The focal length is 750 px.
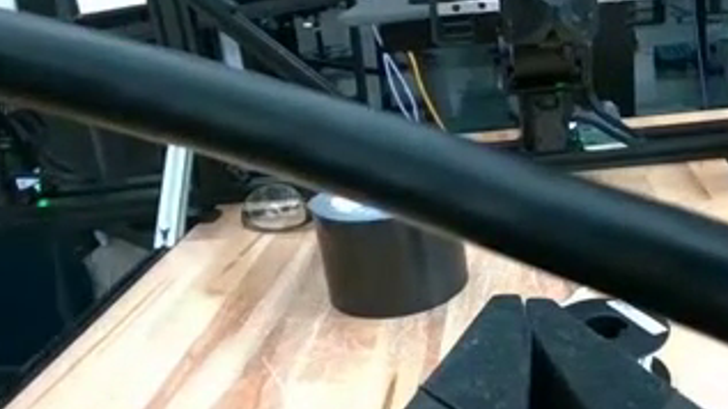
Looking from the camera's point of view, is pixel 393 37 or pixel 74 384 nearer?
pixel 74 384

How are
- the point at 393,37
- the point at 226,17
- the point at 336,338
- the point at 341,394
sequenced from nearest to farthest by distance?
the point at 341,394 < the point at 336,338 < the point at 226,17 < the point at 393,37

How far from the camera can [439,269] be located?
515 mm

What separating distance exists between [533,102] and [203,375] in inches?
15.89

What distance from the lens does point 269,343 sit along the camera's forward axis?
0.512 m

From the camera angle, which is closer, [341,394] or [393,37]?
[341,394]

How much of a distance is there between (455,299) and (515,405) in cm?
45.9

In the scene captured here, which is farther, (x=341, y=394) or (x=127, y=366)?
(x=127, y=366)

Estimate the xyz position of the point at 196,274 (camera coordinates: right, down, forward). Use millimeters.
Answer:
(-139, 59, 649)

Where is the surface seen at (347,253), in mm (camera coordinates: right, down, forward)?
(-9, 33, 507)

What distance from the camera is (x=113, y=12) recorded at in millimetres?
2683

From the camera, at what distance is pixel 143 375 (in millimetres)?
502

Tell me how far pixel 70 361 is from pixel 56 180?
0.427 m

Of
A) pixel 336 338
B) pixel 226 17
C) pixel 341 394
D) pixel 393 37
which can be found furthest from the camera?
pixel 393 37

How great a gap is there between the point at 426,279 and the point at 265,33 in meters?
0.361

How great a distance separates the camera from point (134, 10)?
8.915 ft

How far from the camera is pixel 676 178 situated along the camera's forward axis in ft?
2.215

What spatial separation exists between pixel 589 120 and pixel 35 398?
580mm

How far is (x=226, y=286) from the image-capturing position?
0.617m

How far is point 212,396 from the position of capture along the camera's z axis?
0.462 meters

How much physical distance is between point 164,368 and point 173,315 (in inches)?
3.08

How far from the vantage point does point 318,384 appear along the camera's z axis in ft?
1.480

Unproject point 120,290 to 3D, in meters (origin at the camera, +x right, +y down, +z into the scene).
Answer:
(-0.199, 0.071, 0.644)
